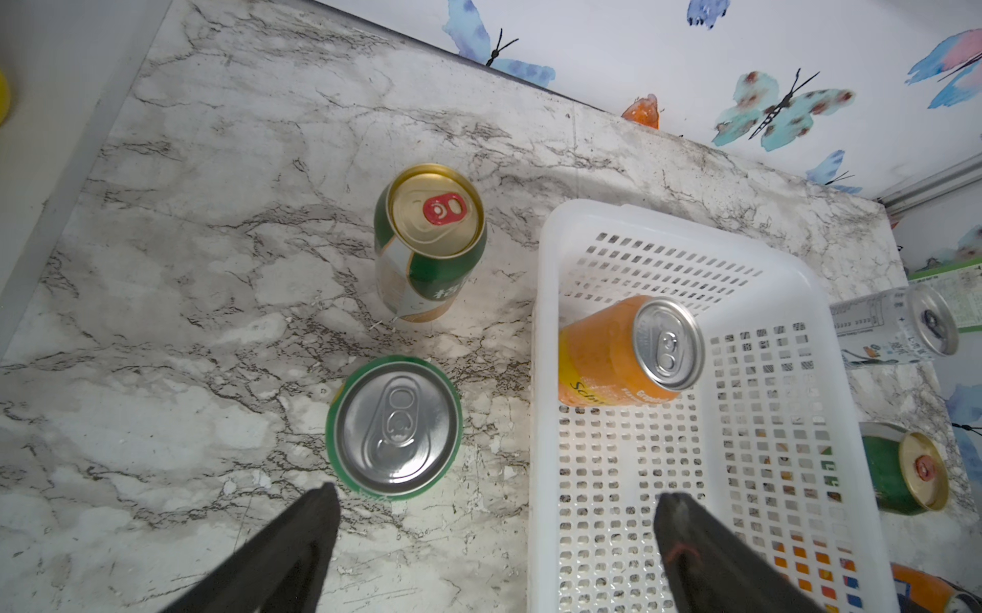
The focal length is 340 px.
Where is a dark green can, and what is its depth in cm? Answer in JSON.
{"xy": [891, 463], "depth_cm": 25.6}
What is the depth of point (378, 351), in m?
0.267
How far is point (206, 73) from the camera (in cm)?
27.7
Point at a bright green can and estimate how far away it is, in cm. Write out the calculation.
Location: (394, 416)
Edge pixels: (328, 418), (461, 435)
Size in the image = √((461 - 328)² + (435 - 418)²) = 134 px
Physical size ≈ 6.0 cm
Depth = focal length × physical size / size in the image = 340 × 6.0 / 134 = 15.2 cm
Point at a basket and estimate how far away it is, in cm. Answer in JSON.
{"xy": [755, 443], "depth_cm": 30.3}
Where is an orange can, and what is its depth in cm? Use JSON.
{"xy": [632, 352], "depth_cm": 19.4}
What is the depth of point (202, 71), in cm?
27.7
